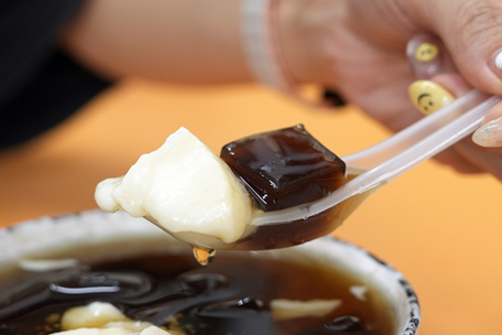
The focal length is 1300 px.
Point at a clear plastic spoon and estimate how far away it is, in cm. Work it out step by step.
Position in the image: (358, 179)
Opposite edges: (206, 248), (500, 99)
Apparent size = √((500 - 206)² + (248 - 99)²) = 330 px
Actual size ≈ 8.0 cm
Distance from the camera = focal length · actual size / apparent size = 1300 · 8.0 / 330 = 31.5 cm
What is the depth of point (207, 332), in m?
0.301
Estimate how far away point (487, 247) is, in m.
0.467
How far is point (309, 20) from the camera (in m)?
0.445
